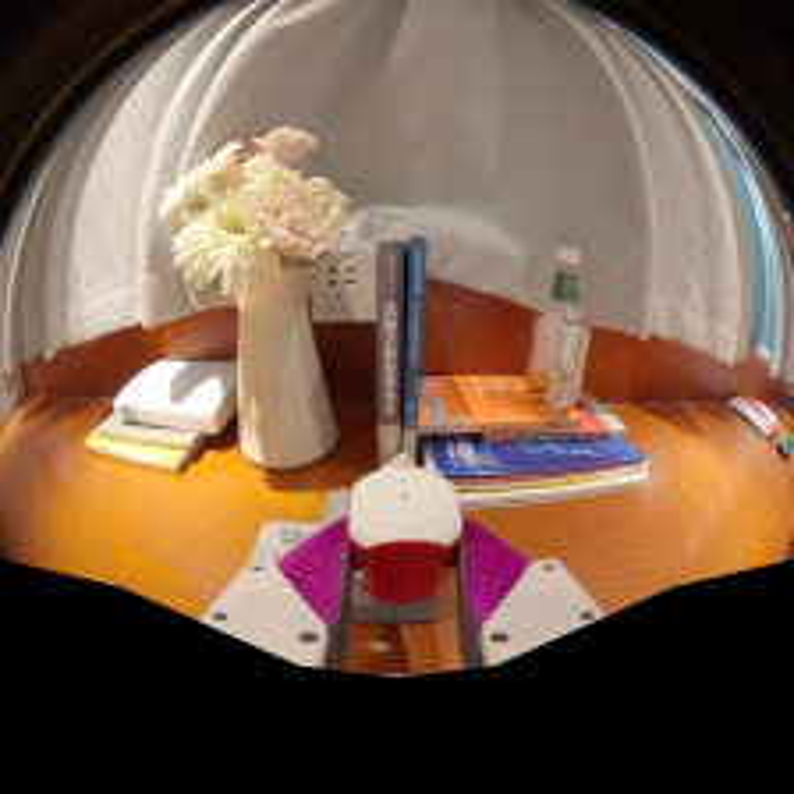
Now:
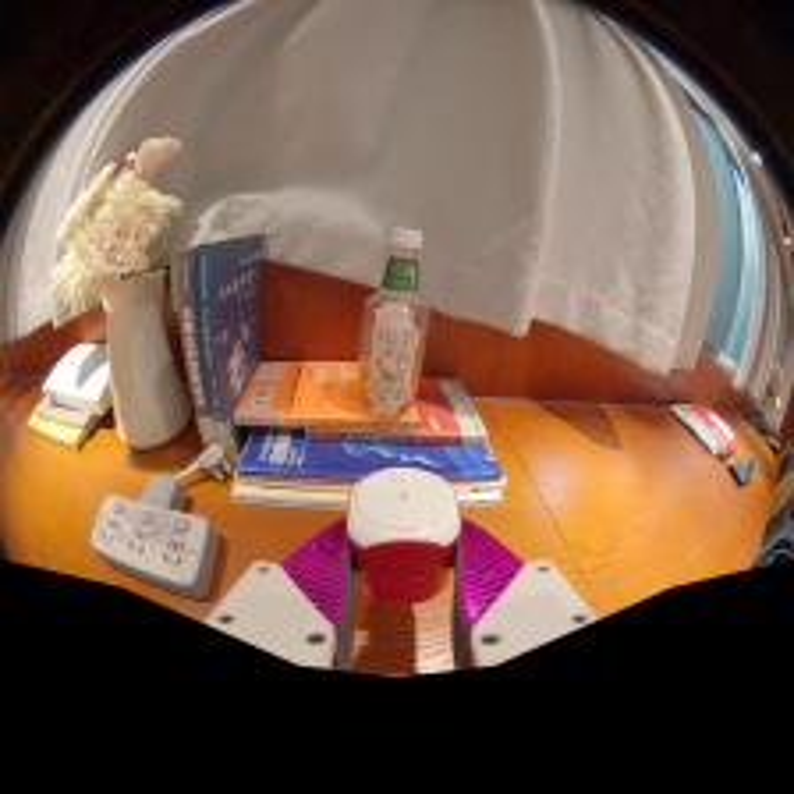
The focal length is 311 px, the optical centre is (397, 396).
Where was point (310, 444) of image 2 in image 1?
[492, 448]
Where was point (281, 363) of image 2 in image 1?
[431, 377]
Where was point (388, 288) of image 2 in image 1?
[558, 299]
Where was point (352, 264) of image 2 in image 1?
[499, 280]
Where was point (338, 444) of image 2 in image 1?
[515, 446]
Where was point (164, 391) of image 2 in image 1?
[318, 403]
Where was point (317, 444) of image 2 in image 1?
[497, 448]
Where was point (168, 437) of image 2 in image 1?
[320, 454]
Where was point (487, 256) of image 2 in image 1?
[617, 274]
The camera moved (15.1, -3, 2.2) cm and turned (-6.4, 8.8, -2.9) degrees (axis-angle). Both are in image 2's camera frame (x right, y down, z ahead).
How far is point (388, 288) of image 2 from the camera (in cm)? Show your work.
Match in image 1: (558, 299)
Lens distortion: too large to triangulate
Depth ≈ 29.3 cm
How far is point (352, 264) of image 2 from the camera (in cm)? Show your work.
Match in image 1: (499, 280)
Lens distortion: too large to triangulate
Depth ≈ 38.0 cm
